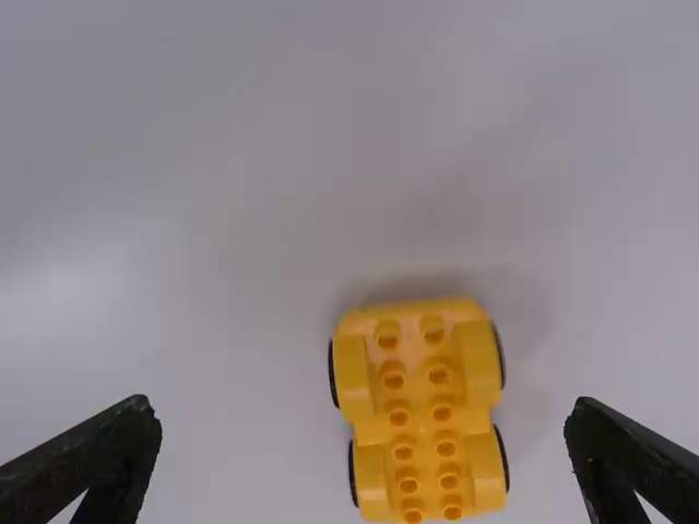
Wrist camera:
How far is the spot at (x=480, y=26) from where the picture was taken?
13.8 cm.

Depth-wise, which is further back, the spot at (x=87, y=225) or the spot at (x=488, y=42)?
The spot at (x=87, y=225).

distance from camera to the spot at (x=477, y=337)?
14.5 cm.

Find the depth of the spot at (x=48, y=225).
16.4 cm.

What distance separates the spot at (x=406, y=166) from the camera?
15.3 cm.

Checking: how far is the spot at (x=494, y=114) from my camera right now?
14.6 cm.

